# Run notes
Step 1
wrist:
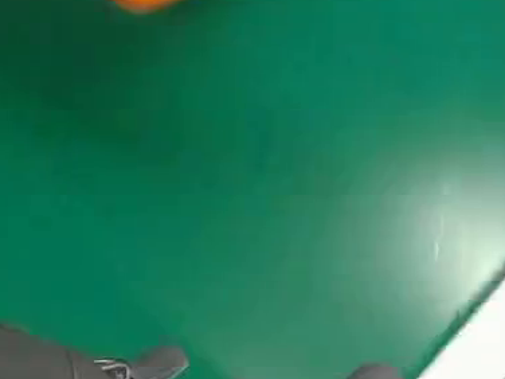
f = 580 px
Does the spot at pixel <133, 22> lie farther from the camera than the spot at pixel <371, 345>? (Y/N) N
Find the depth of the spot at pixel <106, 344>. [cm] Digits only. 40
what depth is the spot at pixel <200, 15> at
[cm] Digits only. 36
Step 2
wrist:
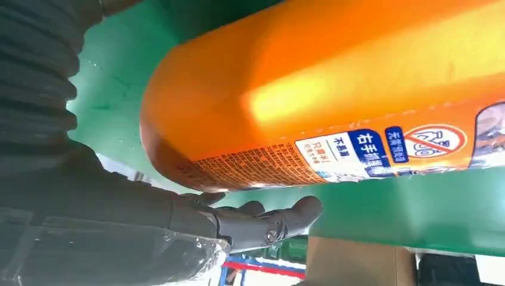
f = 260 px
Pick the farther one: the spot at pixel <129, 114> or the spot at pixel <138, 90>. spot at pixel <129, 114>
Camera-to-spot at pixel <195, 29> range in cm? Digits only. 15
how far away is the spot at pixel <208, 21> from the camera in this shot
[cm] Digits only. 14
